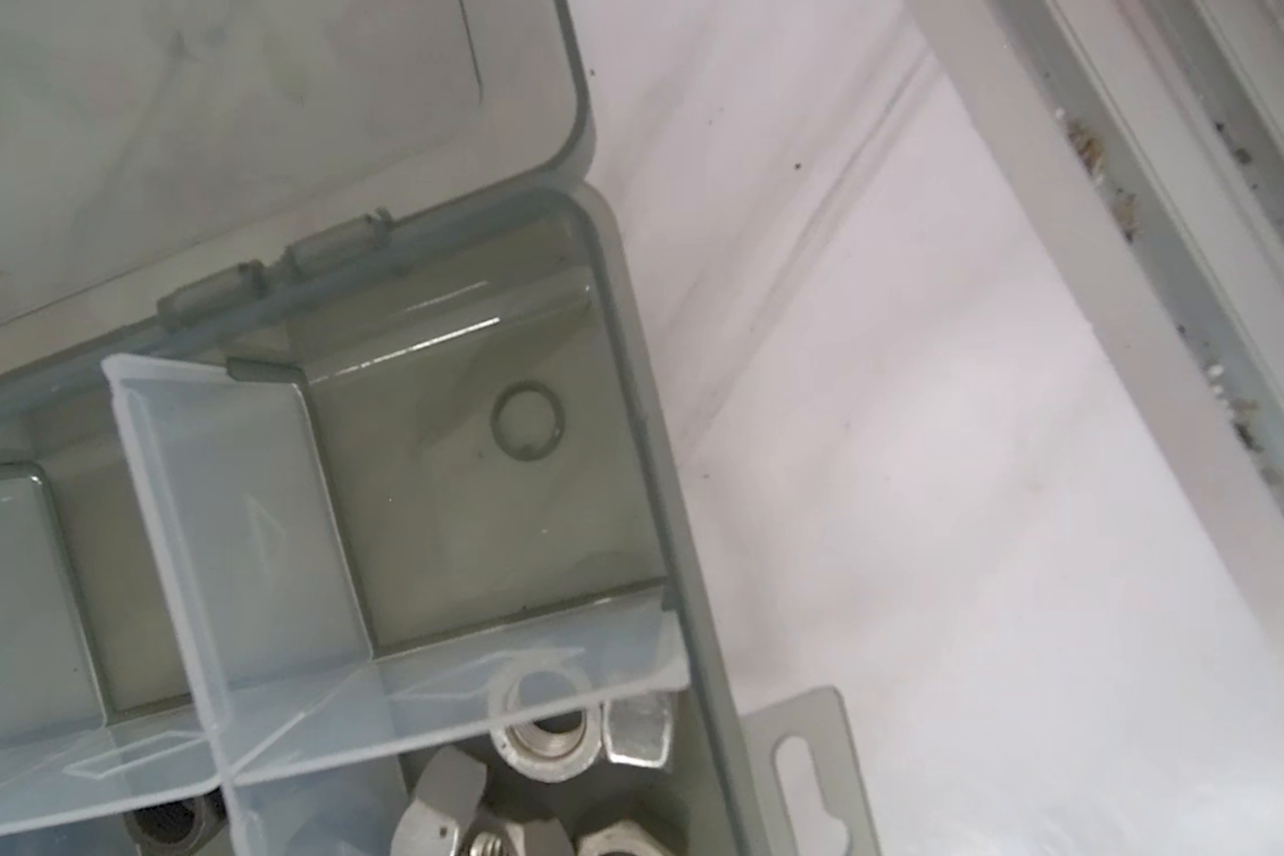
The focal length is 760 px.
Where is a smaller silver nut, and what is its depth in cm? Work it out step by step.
Pixel: (556, 744)
Endpoints: (504, 760), (604, 737)
Size in the image = sqrt((604 - 504)**2 + (760 - 737)**2) = 103 px
Actual size ~ 2.0 cm
Depth = focal length * actual size / size in the image = 760 * 2.0 / 103 = 14.8 cm
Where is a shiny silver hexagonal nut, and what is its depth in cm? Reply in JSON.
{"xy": [450, 787], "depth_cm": 15.1}
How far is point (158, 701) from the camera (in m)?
0.19
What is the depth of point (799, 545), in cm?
15.3
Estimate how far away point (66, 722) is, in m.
0.18
